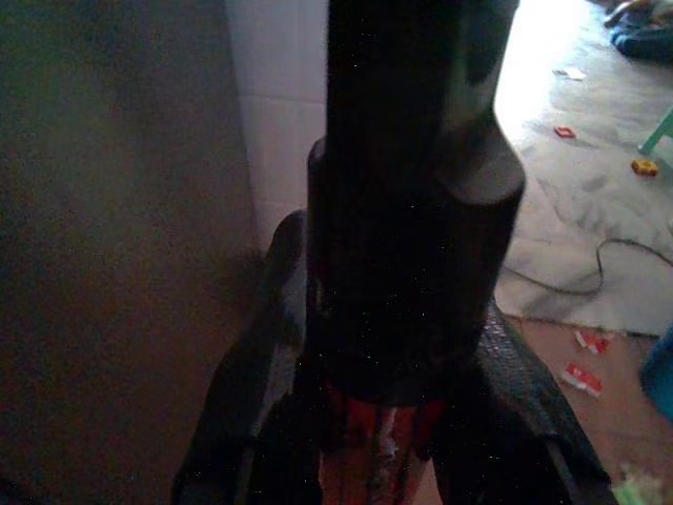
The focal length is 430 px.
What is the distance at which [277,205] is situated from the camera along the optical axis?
944 mm

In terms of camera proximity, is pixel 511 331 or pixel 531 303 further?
pixel 531 303

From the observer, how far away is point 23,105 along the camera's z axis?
11.75 inches

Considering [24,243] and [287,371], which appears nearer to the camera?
[287,371]

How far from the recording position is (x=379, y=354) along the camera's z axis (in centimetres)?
5.7

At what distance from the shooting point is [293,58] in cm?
72.9

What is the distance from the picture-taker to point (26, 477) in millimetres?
345

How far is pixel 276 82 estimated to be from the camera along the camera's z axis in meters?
0.76

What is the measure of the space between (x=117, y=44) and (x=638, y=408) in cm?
110.9

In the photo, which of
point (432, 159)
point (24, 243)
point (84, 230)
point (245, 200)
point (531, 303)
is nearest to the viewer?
point (432, 159)

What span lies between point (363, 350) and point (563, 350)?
1.09 metres

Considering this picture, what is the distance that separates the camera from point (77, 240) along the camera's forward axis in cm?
36.8

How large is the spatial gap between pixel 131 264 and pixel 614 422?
3.137ft

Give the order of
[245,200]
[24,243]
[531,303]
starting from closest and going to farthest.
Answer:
[24,243] → [245,200] → [531,303]

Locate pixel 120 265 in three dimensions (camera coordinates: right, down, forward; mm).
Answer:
(-222, 19, 431)

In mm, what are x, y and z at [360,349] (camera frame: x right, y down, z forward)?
(3, 14, 57)

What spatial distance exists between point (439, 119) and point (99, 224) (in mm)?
412

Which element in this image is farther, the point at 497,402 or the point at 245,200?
the point at 245,200

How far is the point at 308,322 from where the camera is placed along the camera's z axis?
0.205 ft

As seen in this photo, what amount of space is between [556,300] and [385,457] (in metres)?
1.18

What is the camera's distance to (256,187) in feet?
3.02

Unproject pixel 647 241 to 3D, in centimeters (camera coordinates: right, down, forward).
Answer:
(92.6, -1.6, 129.2)
